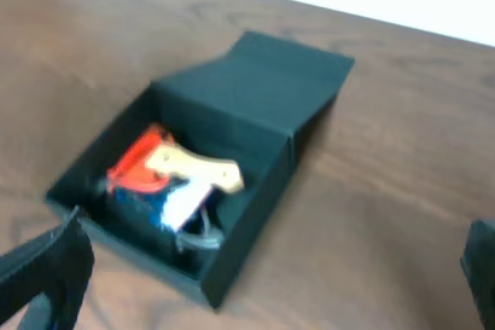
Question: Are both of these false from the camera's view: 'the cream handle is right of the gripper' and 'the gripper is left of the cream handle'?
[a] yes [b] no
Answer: [a] yes

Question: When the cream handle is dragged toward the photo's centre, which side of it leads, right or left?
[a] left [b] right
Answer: [b] right

